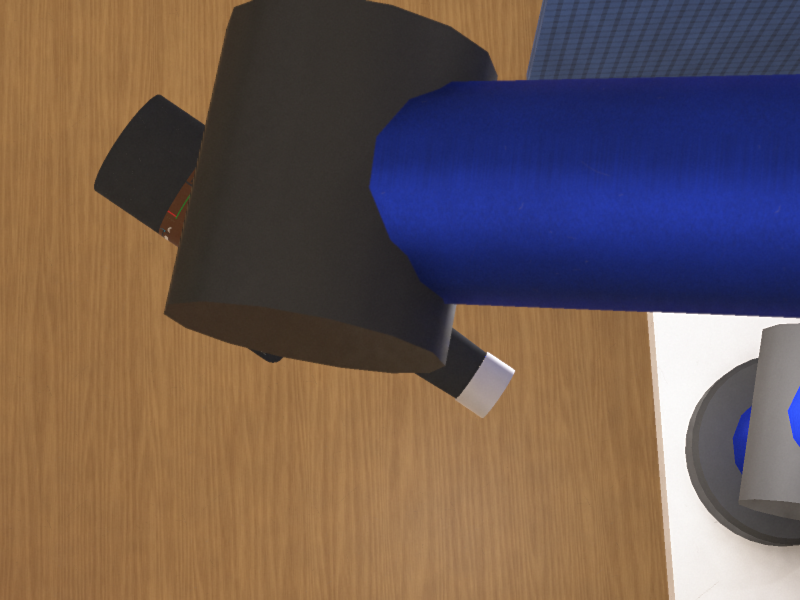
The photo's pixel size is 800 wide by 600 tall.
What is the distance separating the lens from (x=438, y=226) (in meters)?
0.51

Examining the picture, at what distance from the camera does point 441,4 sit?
1.99m

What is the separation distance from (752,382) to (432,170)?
64.3 cm

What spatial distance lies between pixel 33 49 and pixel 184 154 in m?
1.29

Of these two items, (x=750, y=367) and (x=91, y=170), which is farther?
(x=91, y=170)

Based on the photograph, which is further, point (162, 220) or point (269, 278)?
point (162, 220)

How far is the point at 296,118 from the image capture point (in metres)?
0.52

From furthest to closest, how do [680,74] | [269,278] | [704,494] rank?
1. [680,74]
2. [704,494]
3. [269,278]

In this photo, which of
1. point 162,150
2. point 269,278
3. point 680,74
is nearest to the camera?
point 269,278

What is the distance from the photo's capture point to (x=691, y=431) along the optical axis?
1.10 m

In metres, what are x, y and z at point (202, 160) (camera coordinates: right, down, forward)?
(-0.070, -0.049, 0.543)

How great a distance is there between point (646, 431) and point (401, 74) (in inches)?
55.29

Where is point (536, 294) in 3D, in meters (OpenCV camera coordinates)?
(0.046, -0.002, 0.515)

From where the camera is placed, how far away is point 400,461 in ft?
6.14

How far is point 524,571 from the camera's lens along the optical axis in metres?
1.84

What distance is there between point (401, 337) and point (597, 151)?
91 millimetres

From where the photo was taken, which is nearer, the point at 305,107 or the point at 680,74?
the point at 305,107

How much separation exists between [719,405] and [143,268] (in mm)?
999

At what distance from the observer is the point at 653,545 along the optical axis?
1849 mm

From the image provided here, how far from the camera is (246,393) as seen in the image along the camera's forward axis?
6.195 ft

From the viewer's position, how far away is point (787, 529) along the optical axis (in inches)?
42.32

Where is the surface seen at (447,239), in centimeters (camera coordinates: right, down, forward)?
(1.6, -2.0, 50.9)

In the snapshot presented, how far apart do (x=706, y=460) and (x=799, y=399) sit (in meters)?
0.17
